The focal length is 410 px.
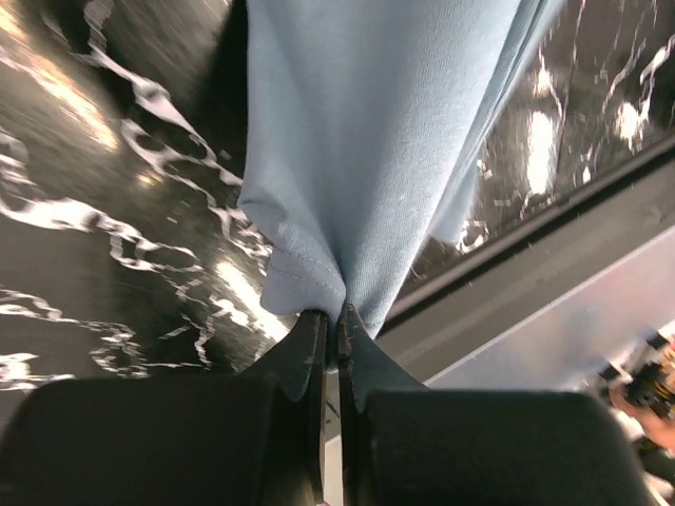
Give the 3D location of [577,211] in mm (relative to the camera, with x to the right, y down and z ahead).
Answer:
(203, -39, 347)

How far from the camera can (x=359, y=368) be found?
84mm

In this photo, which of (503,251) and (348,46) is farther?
(503,251)

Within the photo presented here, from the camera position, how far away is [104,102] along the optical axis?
0.15 metres

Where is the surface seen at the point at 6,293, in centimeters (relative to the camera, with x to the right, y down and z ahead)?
(-14.7, 1.6, 18.0)

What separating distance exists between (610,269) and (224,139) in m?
0.44

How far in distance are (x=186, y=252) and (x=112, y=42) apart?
9.8 centimetres

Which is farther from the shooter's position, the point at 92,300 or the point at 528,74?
the point at 528,74

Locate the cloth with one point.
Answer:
(369, 148)

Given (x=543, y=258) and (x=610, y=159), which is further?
(x=543, y=258)

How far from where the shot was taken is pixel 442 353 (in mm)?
399

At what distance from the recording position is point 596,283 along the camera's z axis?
45.5cm

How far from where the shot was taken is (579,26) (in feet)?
0.73

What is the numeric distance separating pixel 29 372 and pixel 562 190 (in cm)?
36.8

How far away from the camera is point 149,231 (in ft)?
0.62

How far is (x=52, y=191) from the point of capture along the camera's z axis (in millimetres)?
161

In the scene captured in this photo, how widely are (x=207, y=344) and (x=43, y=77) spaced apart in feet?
0.54

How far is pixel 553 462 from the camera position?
3.0 centimetres
